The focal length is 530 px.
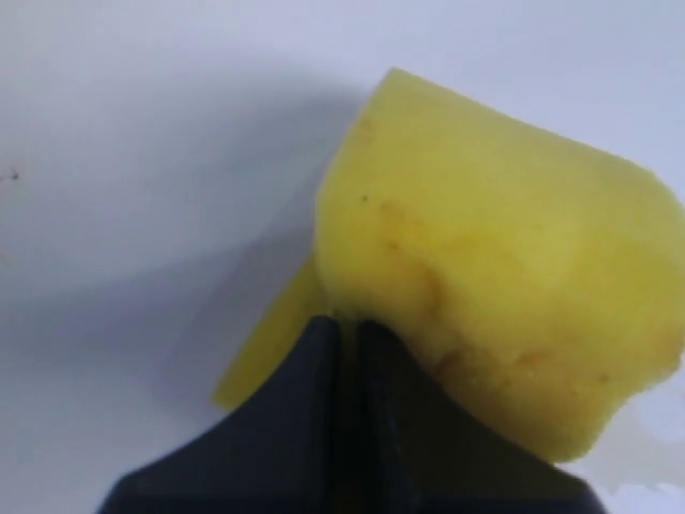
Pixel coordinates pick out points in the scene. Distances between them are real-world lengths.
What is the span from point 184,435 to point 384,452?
0.118m

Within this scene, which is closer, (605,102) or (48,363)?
(48,363)

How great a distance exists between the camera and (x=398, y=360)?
95 mm

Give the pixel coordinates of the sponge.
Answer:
[492,289]

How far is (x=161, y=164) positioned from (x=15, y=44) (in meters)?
0.075

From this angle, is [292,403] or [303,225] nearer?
[292,403]

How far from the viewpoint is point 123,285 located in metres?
0.176

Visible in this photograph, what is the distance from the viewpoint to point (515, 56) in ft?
0.657

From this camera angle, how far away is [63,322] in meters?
0.173

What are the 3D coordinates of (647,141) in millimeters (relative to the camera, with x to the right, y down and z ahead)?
(110, -34, 192)

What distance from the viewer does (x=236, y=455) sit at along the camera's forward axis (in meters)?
0.063

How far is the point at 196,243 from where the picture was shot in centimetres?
17.9

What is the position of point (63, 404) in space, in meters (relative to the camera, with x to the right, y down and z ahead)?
(-0.088, 0.053, 0.168)

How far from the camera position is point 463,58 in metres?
0.200

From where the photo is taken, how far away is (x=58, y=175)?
0.186 metres

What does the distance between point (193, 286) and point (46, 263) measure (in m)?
0.050

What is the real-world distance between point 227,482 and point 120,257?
140mm

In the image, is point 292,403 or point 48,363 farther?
point 48,363
